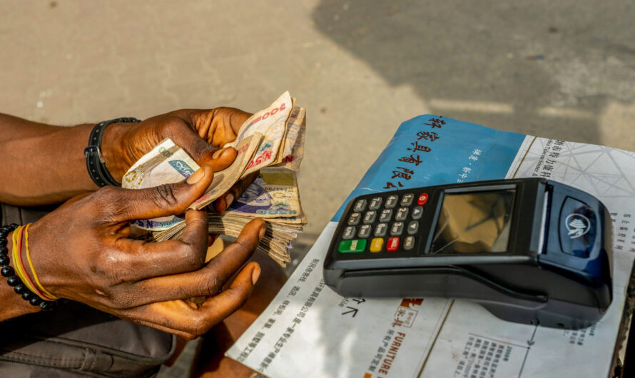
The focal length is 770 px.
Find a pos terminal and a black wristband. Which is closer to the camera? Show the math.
Pos terminal: at (480, 249), depth: about 45.1 cm
Black wristband: at (96, 153), depth: about 64.3 cm
Comparison: 45.1 < 64.3
Closer to the camera: pos terminal
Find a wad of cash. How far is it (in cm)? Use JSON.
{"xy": [260, 199], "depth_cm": 57.3}
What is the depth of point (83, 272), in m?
0.511
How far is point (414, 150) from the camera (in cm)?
58.1
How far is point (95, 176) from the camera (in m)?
0.649
